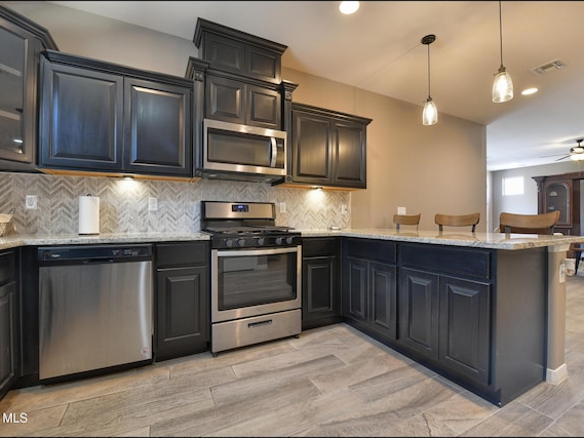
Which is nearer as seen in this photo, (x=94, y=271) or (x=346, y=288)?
(x=94, y=271)

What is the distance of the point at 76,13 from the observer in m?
1.67

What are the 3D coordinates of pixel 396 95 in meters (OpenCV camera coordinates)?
(1.35, -1.60, 3.52)

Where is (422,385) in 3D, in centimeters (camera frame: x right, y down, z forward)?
(80, 103, 169)

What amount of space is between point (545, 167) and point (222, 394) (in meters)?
2.36

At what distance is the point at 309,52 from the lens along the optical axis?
240 cm

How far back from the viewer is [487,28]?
171 centimetres

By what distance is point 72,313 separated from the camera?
161 centimetres

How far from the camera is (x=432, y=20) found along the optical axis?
135cm

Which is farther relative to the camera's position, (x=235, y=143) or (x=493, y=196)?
(x=493, y=196)

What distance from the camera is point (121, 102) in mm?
1907

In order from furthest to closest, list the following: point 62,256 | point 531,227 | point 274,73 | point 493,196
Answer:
point 493,196, point 274,73, point 531,227, point 62,256

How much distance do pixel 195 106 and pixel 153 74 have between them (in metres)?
0.36

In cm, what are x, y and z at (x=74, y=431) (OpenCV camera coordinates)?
(-104, 102, 125)

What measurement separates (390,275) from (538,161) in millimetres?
1296

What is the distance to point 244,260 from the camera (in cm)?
212

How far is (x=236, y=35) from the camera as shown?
6.94 ft

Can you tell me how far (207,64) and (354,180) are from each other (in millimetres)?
1771

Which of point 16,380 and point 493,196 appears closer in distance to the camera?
point 16,380

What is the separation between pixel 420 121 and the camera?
12.6 ft

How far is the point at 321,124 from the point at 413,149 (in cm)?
178

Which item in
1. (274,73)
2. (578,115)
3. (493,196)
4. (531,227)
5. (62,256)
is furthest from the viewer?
(493,196)

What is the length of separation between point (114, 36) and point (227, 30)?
0.89 metres
